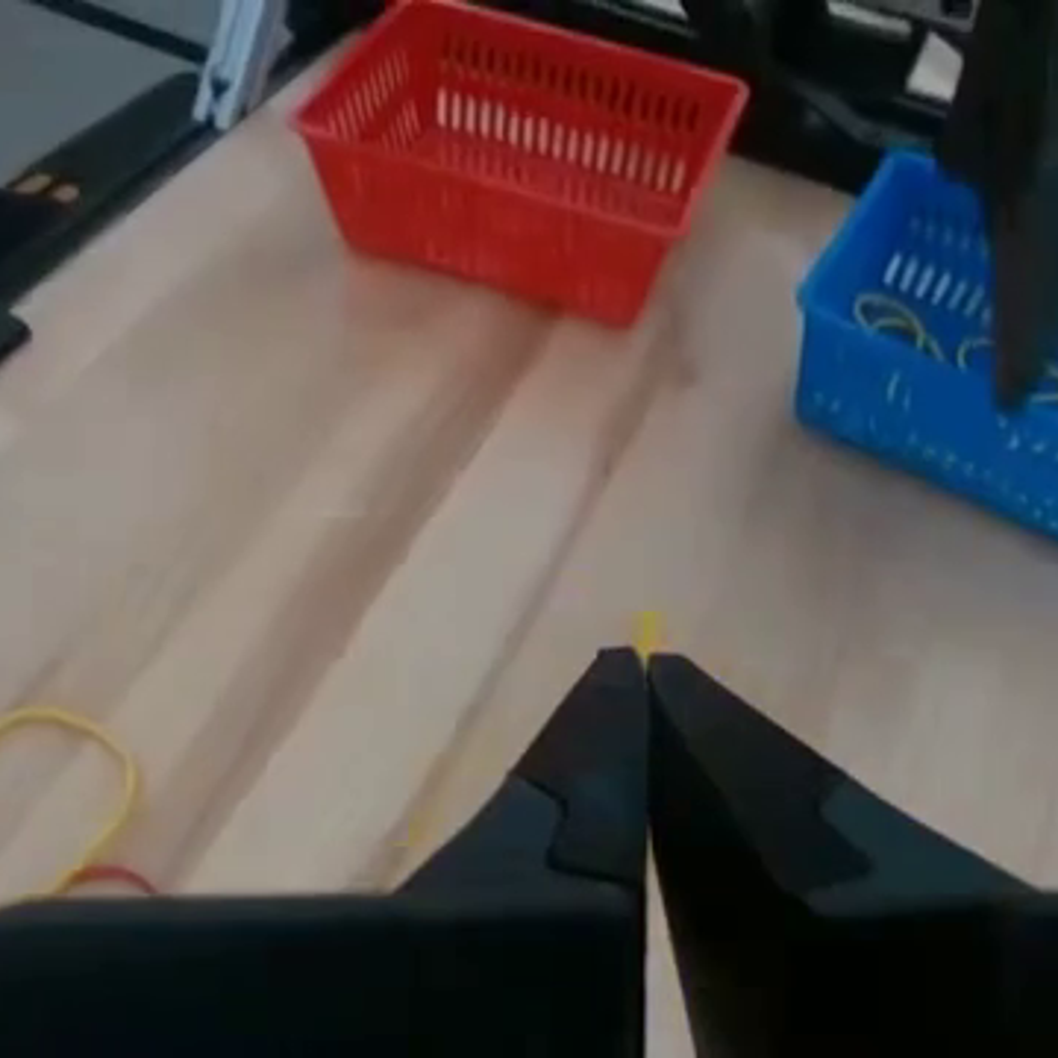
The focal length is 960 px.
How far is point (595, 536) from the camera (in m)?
0.318
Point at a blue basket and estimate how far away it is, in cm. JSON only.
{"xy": [897, 398], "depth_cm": 31.7}
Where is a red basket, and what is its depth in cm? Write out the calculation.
Position in the image: (512, 142)
Edge pixels: (314, 96), (692, 207)
Span in the image = √((692 - 314)² + (207 - 96)²) = 394 px
Physical span ≈ 16.6 cm
Depth = focal length × physical span / span in the image = 960 × 16.6 / 394 = 40.4 cm
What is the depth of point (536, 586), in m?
0.305
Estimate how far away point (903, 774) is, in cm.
27.9
